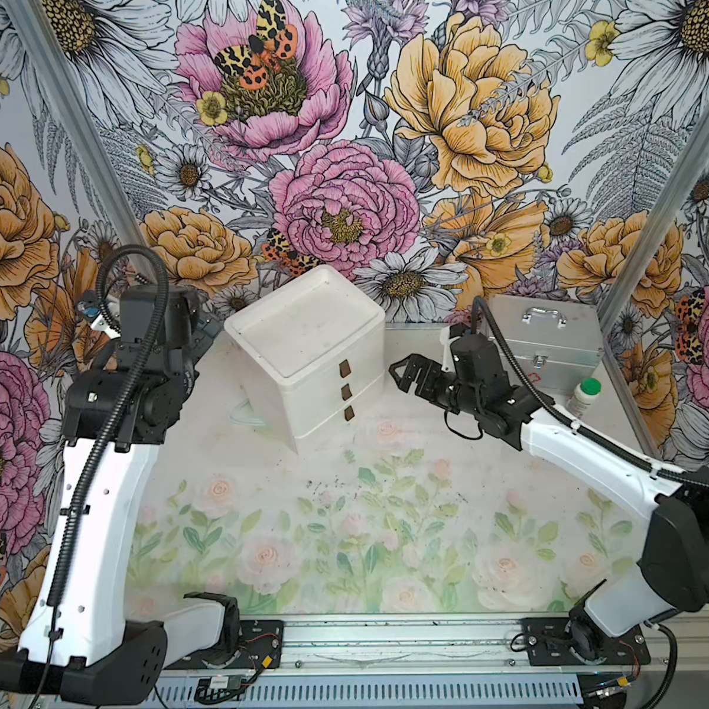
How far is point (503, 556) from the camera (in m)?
0.855
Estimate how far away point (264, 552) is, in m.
0.856
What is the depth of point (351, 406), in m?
0.996
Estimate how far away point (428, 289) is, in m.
1.195
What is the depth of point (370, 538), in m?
0.871
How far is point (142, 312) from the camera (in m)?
0.422
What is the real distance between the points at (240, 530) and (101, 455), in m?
0.556
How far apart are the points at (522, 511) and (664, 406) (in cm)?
43.4
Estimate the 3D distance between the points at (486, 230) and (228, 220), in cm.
60.1
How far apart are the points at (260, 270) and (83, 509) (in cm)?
84.1
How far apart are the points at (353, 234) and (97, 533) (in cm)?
84.5
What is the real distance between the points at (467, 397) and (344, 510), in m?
0.389
